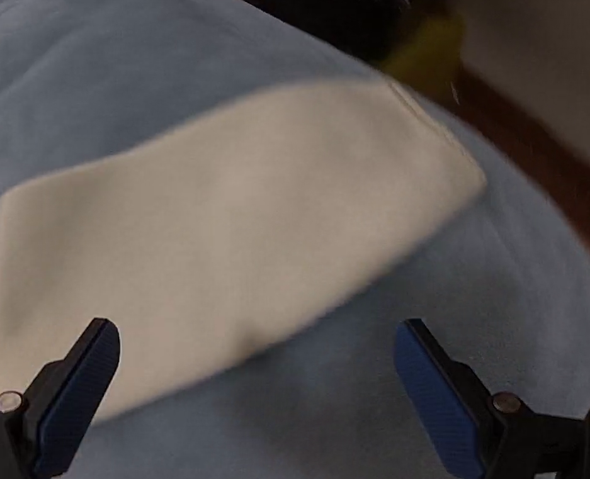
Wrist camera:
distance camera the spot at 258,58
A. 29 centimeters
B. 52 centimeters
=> A
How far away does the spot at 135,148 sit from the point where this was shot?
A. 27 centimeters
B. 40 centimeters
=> A
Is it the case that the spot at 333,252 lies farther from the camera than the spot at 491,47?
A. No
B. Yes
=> A
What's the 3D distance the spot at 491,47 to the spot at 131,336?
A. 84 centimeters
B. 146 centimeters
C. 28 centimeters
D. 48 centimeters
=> A
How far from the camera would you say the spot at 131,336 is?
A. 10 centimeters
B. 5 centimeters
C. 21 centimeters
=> C
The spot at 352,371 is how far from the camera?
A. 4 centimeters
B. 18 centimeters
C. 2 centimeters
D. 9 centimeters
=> B
